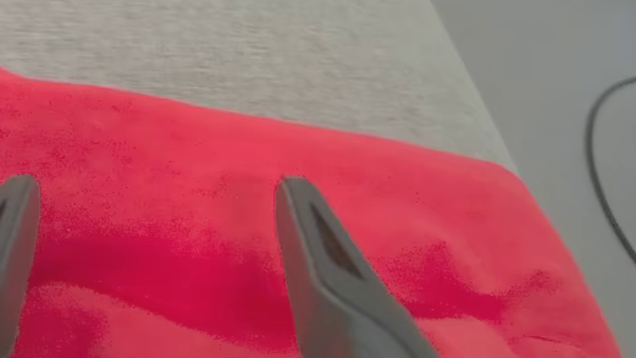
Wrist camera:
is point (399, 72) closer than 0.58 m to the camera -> Yes
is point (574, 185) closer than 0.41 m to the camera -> No
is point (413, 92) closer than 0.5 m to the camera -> Yes
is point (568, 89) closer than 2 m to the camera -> Yes
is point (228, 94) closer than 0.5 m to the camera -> Yes
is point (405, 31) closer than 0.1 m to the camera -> No
